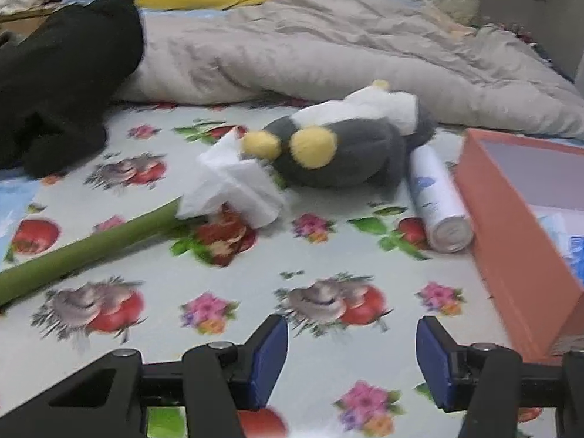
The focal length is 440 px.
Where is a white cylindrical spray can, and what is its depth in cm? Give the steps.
Position in the image: (439, 208)
Edge pixels: (414, 209), (457, 191)
Span in pixels = √((457 − 414)² + (209 − 191)²) = 47 px
Physical span ≈ 6.4 cm
Distance = focal length × physical span / span in pixels = 440 × 6.4 / 47 = 59.9 cm
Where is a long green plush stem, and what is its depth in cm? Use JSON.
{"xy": [61, 266], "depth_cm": 39.2}
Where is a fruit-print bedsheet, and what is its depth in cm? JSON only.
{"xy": [237, 290], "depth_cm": 44.4}
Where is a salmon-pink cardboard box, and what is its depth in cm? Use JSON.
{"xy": [548, 266], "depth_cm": 39.3}
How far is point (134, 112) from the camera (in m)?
0.735
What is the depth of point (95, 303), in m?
0.384
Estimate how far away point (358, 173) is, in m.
0.565
